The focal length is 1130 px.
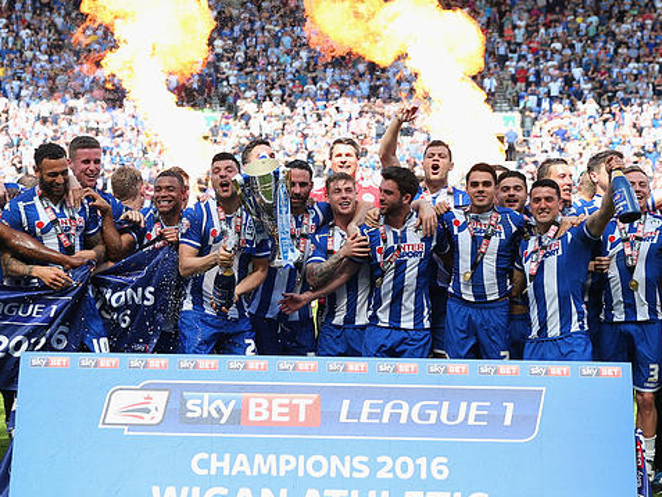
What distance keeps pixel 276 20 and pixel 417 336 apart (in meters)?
30.6

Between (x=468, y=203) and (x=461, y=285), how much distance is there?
0.61m

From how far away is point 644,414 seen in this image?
7.22 m

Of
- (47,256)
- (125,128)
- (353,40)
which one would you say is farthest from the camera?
(353,40)

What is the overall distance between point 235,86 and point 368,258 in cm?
2750

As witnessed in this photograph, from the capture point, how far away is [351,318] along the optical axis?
22.9 ft

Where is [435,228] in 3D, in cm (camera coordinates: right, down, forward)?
(60, -12, 661)

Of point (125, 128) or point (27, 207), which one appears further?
point (125, 128)

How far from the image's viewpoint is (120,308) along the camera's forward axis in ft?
23.6

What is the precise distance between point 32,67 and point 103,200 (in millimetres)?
29958

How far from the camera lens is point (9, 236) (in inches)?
263

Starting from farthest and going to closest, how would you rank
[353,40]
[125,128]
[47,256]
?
[353,40], [125,128], [47,256]

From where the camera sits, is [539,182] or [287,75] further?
[287,75]

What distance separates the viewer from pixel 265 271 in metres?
6.90

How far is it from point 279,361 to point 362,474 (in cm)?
72

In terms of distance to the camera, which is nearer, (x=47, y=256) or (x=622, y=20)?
(x=47, y=256)

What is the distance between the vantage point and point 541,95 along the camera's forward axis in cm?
3363

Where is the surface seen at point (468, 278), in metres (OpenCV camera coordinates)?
(0.83, 0.18, 6.87)

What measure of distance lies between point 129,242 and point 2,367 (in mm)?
1136

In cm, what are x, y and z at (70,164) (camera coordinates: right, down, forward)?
(-163, -53, 704)

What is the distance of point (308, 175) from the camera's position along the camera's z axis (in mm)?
6884

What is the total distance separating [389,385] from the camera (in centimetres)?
591

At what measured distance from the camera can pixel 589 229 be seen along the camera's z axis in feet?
21.8
